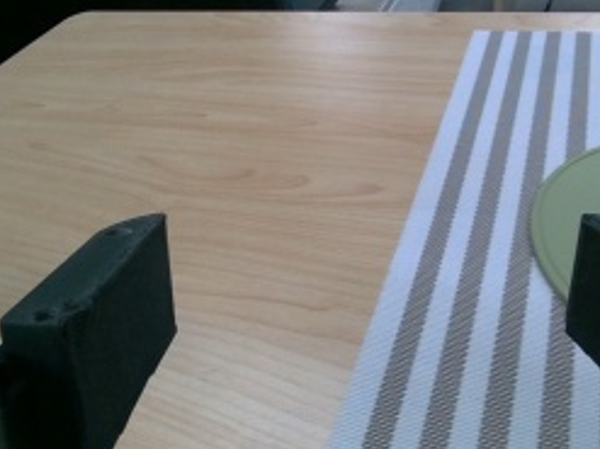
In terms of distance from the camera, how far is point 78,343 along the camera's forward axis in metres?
0.066

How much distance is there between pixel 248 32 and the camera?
0.529 m

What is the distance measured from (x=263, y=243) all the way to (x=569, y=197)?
0.581 ft

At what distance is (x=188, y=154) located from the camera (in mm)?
399

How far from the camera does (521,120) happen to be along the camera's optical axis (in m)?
0.350

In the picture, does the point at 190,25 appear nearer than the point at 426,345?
No

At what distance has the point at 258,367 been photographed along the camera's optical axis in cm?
26.0

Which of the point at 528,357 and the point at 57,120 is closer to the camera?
the point at 528,357

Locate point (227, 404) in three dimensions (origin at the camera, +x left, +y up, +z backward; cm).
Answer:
(3.4, -8.4, -25.0)

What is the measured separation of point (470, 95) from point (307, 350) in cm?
23.2

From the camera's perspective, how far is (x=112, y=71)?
1.721 ft

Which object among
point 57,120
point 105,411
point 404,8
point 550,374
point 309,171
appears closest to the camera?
point 105,411

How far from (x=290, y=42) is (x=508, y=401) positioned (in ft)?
1.255

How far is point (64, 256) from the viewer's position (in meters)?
0.347

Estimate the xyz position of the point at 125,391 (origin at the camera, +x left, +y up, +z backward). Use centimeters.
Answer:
(2.5, -2.4, -7.7)

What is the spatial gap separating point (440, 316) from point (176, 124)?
10.77 inches

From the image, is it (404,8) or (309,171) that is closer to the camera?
(309,171)

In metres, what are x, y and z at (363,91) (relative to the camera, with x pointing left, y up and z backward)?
(-0.050, 0.106, -0.413)

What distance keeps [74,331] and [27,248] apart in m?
0.332

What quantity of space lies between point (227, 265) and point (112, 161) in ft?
0.522

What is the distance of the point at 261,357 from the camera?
0.867ft

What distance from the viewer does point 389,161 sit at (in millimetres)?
347

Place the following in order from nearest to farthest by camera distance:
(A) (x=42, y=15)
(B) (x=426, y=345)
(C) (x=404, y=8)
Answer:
(B) (x=426, y=345) < (A) (x=42, y=15) < (C) (x=404, y=8)
